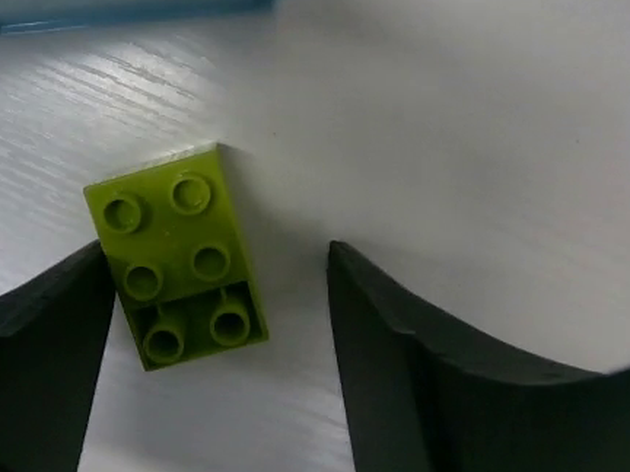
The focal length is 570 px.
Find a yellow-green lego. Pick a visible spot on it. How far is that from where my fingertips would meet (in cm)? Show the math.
Where the fingertips would meet: at (219, 254), depth ≈ 14.9 cm
Yellow-green lego: at (165, 222), depth ≈ 13.1 cm
Forward = object depth - fingertip depth = 13.1 - 14.9 = -1.8 cm
Right of the fingertips ≈ -1.2 cm
Down from the fingertips ≈ -1.0 cm
Distance = sqrt(forward^2 + right^2 + down^2) = sqrt((-1.8)^2 + (-1.2)^2 + (-1.0)^2) = 2.4 cm
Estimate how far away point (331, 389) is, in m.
0.157
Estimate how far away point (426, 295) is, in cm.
15.2
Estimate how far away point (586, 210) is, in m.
0.149
